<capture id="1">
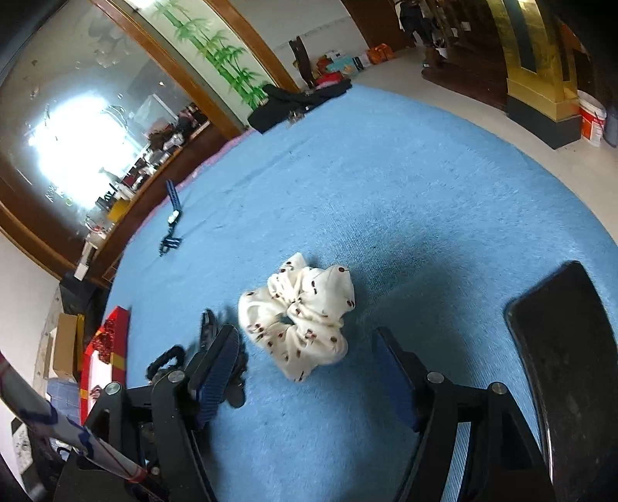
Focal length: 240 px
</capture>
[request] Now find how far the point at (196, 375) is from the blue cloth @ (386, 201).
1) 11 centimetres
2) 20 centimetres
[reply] 2
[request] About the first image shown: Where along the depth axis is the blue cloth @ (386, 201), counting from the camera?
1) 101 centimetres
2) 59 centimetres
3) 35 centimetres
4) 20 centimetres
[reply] 4
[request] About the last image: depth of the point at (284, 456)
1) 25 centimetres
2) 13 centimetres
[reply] 2
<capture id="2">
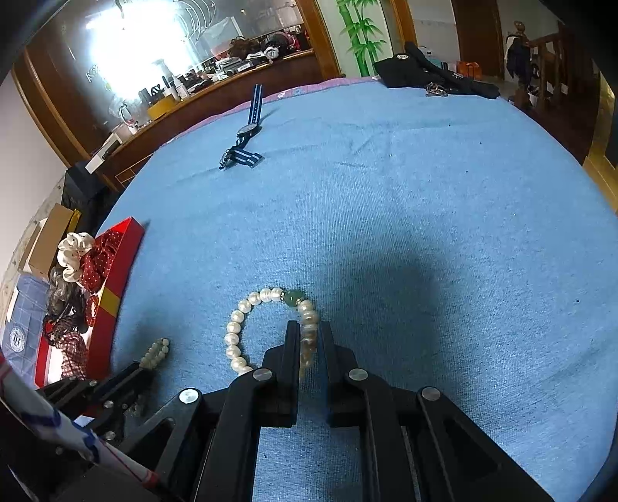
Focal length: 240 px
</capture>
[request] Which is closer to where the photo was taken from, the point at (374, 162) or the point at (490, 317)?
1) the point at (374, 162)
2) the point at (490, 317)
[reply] 2
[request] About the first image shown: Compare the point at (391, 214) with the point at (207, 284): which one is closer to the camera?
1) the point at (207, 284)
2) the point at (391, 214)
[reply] 2
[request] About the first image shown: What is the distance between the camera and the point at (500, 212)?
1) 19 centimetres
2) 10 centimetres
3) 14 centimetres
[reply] 3
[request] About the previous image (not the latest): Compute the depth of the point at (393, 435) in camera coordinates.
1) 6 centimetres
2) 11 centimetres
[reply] 2
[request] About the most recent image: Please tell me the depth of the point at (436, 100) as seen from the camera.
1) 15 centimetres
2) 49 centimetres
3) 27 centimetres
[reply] 3
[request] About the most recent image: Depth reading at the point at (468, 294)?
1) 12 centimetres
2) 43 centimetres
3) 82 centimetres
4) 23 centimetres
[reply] 1
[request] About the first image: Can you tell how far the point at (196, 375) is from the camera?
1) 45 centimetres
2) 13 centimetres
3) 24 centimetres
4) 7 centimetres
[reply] 4
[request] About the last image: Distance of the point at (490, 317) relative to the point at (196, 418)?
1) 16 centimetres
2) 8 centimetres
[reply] 1
